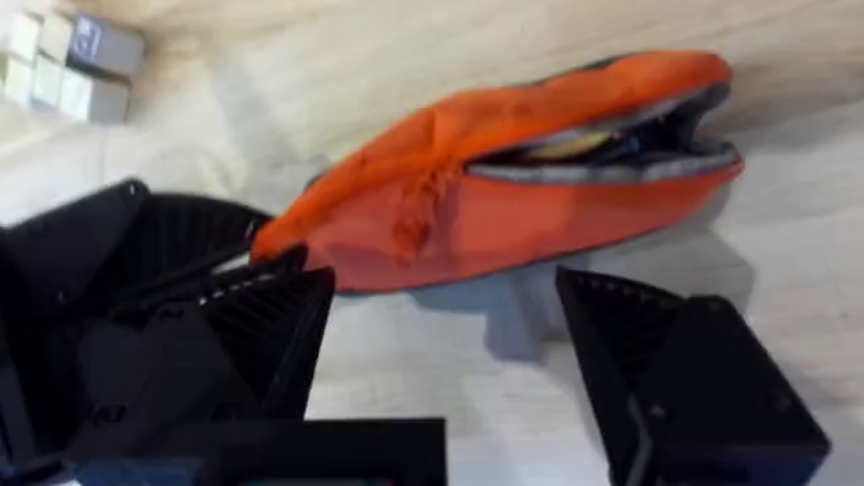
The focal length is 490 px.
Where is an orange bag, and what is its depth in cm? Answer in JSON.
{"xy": [529, 173], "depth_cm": 18.6}
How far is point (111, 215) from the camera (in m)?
0.198
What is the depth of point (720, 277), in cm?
24.5
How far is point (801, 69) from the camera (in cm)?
22.5
